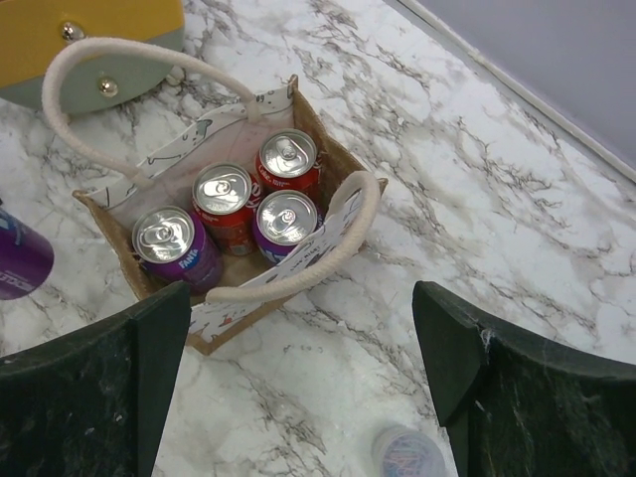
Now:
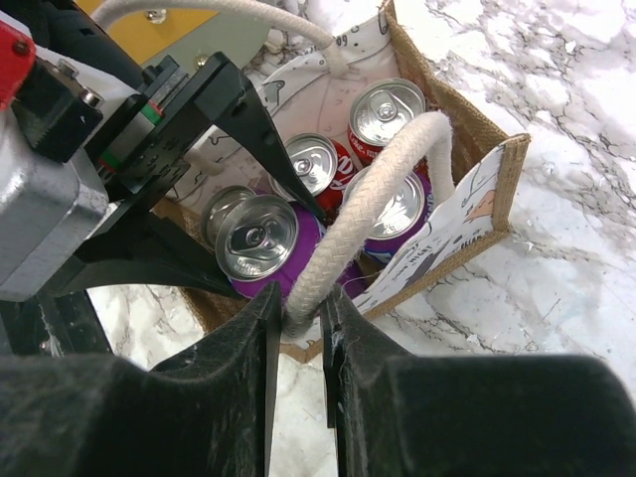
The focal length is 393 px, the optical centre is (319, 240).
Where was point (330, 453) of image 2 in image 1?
[233, 428]
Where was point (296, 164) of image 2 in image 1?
[219, 186]
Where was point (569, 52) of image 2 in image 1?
[400, 124]
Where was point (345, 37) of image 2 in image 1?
[263, 96]
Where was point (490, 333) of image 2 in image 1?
[353, 318]
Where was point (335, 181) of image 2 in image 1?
[249, 201]
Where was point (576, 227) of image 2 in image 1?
[406, 243]
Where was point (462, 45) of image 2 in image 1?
[330, 106]
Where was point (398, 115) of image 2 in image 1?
[297, 157]
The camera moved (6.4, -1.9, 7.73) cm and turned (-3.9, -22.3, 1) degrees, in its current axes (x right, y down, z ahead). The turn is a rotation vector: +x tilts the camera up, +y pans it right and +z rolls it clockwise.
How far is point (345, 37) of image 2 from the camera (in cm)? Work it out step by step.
In image 1: (263, 96)
Lens distortion: small
Without the rotation = (263, 96) rotated by (3.9, 22.3, -1) degrees = (416, 61)
Disparity in x = 416 − 345 = 71 px
Pixels from centre = 416 − 319 = 97 px
Depth = (focal length × move right − pixels from centre × move ahead) / disparity = (393 × 6.4 − 97 × 7.73) / 71 = (2515.2 − 749.81) / 71 = 1765.39 / 71 = 24.9 cm
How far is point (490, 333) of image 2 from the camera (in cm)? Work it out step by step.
In image 1: (353, 318)
Lens distortion: small
Without the rotation = (353, 318) rotated by (3.9, 22.3, -1) degrees = (521, 296)
Disparity in y = 296 − 333 = -37 px
Pixels from centre = 296 − 240 = 56 px
Depth = (focal length × move down − pixels from centre × move ahead) / disparity = (393 × (-1.9) − 56 × 7.73) / (-37) = (-746.7 − 432.88) / (-37) = -1179.58 / (-37) = 31.9 cm
